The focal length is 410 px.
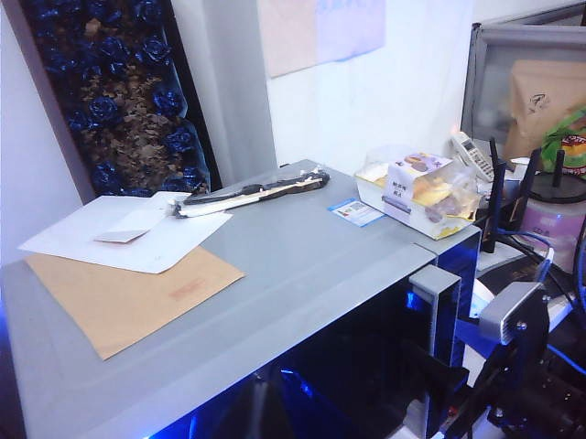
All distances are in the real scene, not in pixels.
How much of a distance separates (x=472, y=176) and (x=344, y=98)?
438 mm

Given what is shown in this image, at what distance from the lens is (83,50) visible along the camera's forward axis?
0.629 m

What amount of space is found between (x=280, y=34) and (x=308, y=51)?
0.216 ft

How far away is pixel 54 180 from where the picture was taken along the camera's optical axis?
728mm

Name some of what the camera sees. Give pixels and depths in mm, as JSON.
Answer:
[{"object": "small blue card", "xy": [355, 210], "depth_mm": 516}]

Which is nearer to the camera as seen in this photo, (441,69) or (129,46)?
(129,46)

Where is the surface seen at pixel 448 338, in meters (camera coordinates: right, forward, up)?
(0.151, 0.428, -0.122)

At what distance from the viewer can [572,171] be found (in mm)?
919

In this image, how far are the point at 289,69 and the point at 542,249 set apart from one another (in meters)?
0.579

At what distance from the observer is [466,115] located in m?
1.261

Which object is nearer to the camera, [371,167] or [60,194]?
[371,167]

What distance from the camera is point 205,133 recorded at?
73.1 centimetres

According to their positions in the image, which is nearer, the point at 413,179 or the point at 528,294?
the point at 528,294

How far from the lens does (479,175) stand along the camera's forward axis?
3.538ft

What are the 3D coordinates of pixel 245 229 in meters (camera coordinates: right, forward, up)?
(-0.066, 0.498, -0.010)

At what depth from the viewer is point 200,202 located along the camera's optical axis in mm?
550

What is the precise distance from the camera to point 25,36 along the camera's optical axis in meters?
0.574

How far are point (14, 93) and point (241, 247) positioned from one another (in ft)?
1.575
